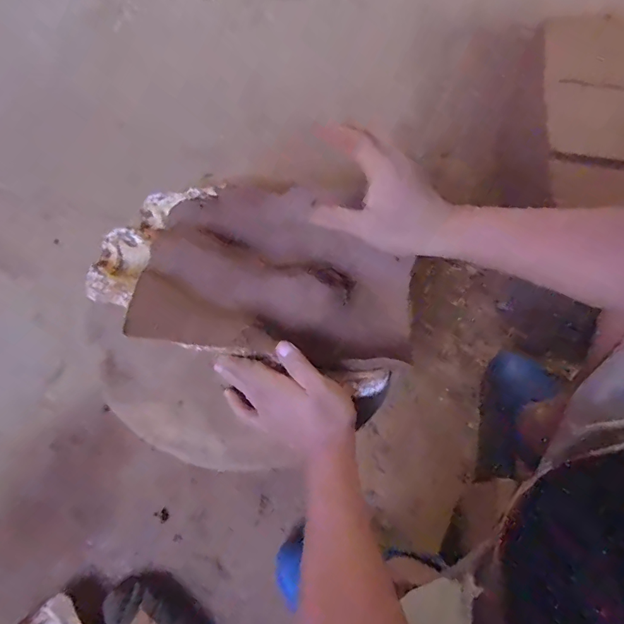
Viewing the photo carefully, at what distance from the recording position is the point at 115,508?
0.679 m

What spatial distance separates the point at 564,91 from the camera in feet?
3.623

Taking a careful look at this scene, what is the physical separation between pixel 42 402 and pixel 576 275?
32.20 inches

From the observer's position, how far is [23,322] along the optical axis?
0.807 metres

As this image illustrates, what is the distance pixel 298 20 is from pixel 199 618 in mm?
1557

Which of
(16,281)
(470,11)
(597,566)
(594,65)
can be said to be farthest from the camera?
(470,11)

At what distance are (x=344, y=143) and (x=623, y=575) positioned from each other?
1.320m

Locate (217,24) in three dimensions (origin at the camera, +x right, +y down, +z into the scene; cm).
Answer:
(-29.6, -90.2, 133.2)

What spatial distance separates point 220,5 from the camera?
1.309m

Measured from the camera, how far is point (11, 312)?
2.677 feet

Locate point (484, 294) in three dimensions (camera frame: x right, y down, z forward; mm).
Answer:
(219, -23, 541)

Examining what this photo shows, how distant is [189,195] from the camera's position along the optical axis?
20.51 inches

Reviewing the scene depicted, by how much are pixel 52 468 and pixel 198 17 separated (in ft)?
4.341

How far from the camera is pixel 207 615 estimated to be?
2.037 feet

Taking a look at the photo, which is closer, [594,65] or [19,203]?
[19,203]

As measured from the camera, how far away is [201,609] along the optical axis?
0.623 metres

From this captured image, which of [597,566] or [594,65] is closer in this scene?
[597,566]

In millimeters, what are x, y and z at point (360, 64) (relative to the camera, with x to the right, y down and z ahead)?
(160, -819, 1404)

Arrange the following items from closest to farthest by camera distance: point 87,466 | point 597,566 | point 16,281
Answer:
point 597,566, point 87,466, point 16,281

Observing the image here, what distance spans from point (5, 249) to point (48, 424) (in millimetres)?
405

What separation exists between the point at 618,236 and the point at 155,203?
0.492 metres

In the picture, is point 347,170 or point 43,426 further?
point 347,170

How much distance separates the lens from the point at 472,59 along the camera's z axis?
1316 mm
